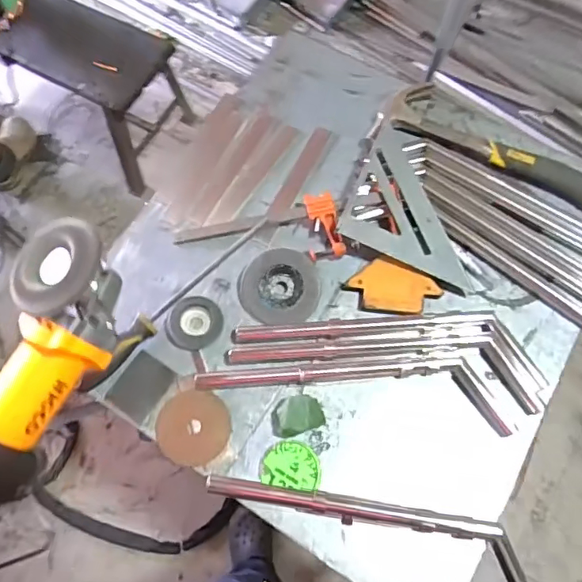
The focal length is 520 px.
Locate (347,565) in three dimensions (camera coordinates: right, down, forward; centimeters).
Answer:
(5.8, 28.5, 54.3)

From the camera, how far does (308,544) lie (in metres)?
0.55

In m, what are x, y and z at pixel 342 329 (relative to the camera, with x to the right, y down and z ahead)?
(0.061, 0.045, 0.618)

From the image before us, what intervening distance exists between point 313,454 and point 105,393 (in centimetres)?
25.1

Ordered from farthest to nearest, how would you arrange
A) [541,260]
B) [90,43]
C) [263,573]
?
[90,43], [263,573], [541,260]

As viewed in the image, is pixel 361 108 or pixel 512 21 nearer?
pixel 361 108

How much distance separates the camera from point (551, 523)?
140.3 centimetres

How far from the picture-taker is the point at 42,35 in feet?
4.75

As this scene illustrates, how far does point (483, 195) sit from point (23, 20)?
1421 mm

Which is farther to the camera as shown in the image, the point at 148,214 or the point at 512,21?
the point at 512,21

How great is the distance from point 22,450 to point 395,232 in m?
0.46

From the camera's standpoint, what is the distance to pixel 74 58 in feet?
4.72

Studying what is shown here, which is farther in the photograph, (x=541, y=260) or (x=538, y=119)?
(x=538, y=119)

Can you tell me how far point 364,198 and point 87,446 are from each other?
1.17 m

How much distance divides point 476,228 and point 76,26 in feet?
4.30

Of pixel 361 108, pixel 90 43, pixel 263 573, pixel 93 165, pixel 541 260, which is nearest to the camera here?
pixel 541 260

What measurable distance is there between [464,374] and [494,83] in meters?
1.71

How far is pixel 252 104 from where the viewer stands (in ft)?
2.45

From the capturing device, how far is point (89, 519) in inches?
53.32

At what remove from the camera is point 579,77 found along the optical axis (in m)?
2.06

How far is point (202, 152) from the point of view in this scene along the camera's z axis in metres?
0.71

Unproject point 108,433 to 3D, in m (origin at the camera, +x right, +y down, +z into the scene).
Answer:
(-0.516, 0.402, 1.460)

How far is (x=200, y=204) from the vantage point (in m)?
0.69
